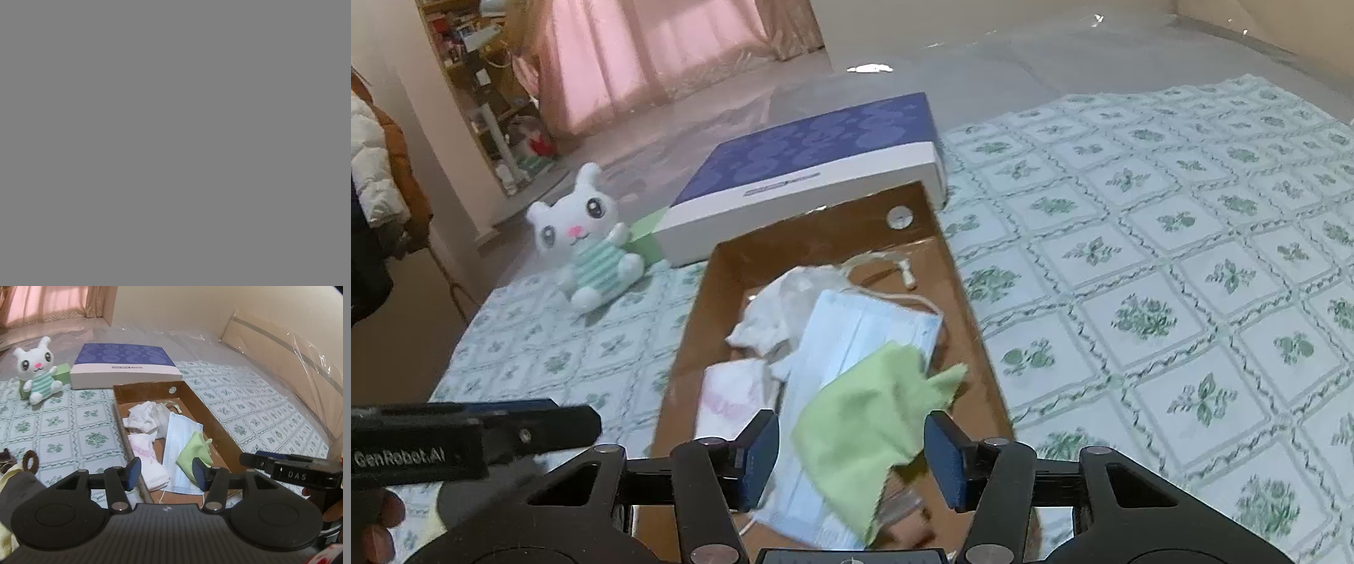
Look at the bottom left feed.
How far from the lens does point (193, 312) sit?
4.040 ft

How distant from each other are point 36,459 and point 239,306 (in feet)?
6.698

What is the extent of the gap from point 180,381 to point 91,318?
156.7cm

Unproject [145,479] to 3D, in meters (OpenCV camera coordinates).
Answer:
(-0.038, 0.100, 0.264)

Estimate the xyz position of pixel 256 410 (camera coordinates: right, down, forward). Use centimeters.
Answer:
(36.7, -4.6, 58.4)

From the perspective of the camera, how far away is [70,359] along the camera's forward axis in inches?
21.43

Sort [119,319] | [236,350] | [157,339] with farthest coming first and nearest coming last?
1. [236,350]
2. [119,319]
3. [157,339]

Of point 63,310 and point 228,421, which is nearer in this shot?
point 228,421

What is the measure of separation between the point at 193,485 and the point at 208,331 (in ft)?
5.367

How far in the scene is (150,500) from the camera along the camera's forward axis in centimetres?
21.6

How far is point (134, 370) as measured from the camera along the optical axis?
46.5 cm

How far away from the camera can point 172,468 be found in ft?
1.000

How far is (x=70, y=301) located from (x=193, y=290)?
1.336m

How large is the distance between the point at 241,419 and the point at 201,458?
0.273 metres

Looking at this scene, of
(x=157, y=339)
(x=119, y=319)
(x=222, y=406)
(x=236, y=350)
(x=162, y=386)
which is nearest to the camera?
(x=162, y=386)

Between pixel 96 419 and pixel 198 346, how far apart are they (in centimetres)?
96.6

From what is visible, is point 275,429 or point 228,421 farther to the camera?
point 275,429

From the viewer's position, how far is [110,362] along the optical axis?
1.548ft

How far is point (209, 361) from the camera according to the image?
0.847 meters

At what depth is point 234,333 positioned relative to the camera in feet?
4.720

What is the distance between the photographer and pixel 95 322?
3.918 feet

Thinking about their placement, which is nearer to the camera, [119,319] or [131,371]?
[131,371]

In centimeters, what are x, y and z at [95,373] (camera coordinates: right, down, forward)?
(-21.0, -14.1, 42.0)
